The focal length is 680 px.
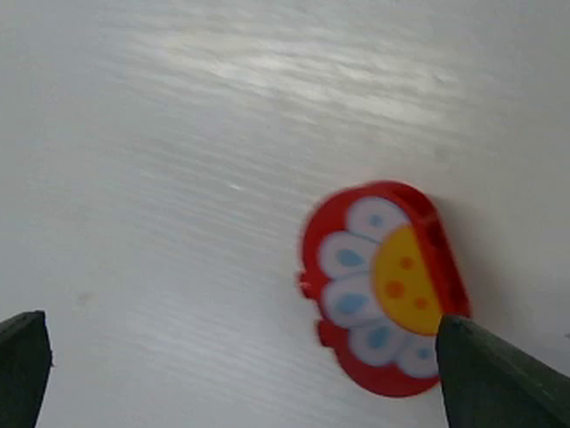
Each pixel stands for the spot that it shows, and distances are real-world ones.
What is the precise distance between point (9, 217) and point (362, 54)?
16.6 cm

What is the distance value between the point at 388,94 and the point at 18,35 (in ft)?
0.517

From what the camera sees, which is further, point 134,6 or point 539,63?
point 134,6

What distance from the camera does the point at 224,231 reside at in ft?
0.824

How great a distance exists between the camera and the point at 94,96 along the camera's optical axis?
0.268 m

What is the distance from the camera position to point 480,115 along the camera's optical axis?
21.5 cm

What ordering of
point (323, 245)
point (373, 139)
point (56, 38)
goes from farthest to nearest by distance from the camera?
point (56, 38) → point (373, 139) → point (323, 245)

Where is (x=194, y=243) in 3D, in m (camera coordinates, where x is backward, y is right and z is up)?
(-0.256, -0.034, -0.011)

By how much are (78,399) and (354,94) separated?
0.171 meters

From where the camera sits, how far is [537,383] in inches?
4.01

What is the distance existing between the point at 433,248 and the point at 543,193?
0.043 metres

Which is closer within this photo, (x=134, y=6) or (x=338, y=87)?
(x=338, y=87)

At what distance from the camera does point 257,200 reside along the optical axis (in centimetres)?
24.5

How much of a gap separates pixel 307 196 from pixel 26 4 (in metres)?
0.143

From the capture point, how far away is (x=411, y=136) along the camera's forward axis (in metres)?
0.223

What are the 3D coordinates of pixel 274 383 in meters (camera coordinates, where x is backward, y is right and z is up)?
(-0.248, -0.004, -0.063)

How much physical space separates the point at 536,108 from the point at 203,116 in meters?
0.114

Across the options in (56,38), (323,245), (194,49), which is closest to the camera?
(323,245)

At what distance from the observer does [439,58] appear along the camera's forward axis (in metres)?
0.218

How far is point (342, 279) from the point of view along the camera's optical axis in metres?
0.199

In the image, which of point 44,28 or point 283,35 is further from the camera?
point 44,28

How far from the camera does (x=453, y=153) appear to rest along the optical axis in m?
0.219

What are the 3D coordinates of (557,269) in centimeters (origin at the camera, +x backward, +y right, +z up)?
(-21.0, 8.3, -1.7)
